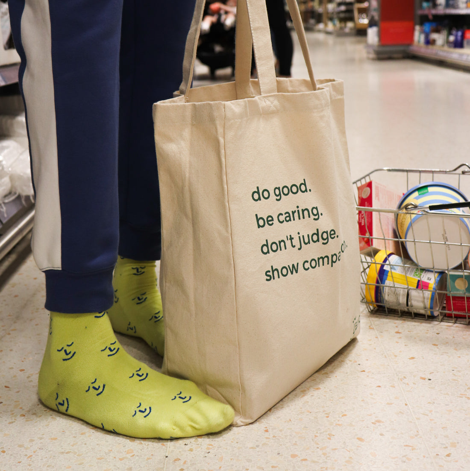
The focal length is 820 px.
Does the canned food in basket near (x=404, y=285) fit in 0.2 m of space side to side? Yes.
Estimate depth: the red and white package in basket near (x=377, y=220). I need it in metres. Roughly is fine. 1.4
